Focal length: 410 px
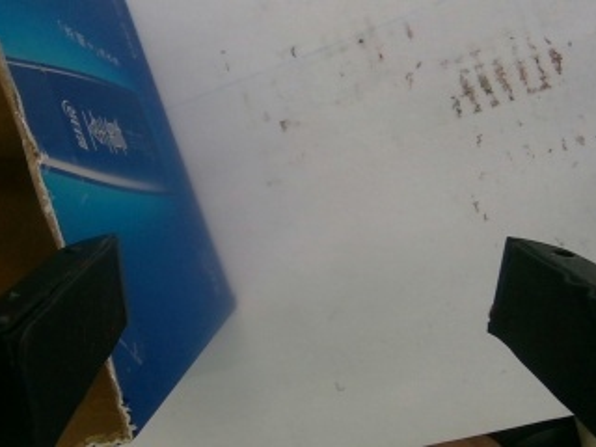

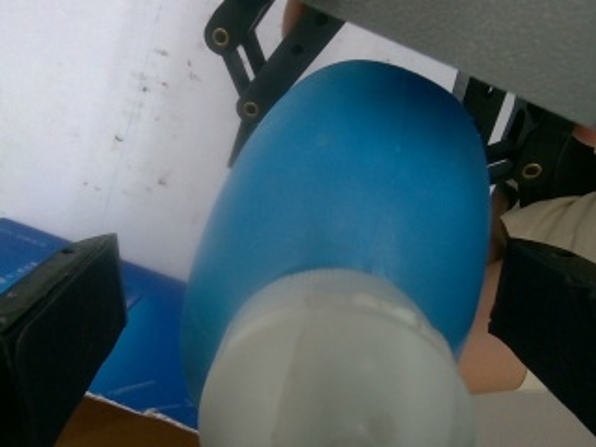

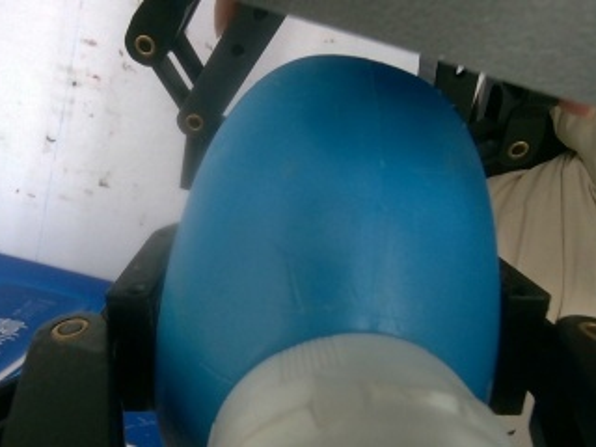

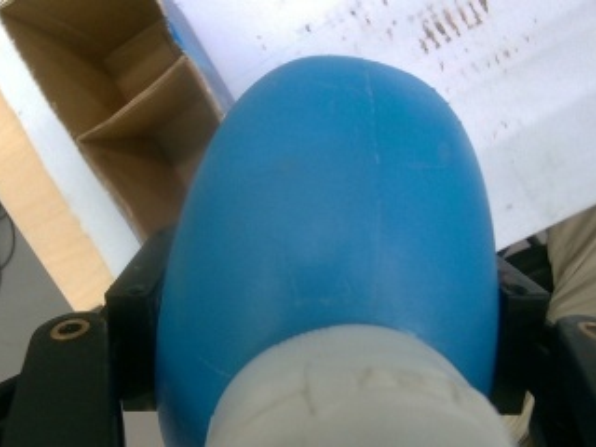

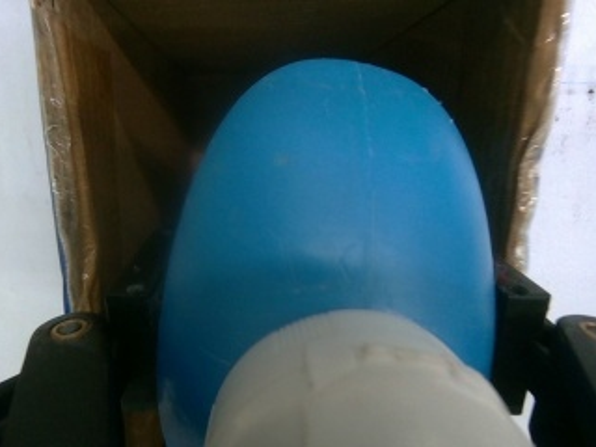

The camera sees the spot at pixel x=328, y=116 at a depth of 8 cm.
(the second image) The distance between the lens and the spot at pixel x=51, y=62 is 31 cm.
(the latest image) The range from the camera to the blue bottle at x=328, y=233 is 7 cm.
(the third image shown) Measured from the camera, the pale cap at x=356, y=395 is 5 cm away.
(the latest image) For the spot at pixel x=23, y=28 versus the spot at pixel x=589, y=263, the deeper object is the spot at pixel x=589, y=263.
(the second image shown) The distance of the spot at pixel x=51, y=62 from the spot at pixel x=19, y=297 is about 31 cm.
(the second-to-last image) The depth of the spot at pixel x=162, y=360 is 7 cm.
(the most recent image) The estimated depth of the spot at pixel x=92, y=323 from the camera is 7 cm.
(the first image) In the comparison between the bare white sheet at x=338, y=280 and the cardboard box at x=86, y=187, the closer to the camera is the cardboard box.
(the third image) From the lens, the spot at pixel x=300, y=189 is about 7 cm away.
